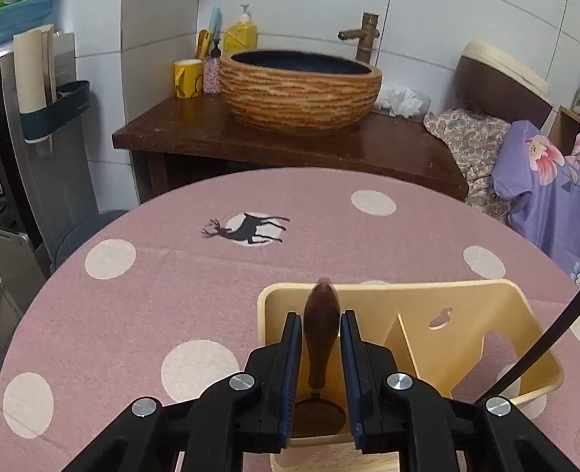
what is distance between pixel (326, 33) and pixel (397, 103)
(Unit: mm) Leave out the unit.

304

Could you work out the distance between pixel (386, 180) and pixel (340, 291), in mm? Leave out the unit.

439

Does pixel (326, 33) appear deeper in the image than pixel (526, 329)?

yep

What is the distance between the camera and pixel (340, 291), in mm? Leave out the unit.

144

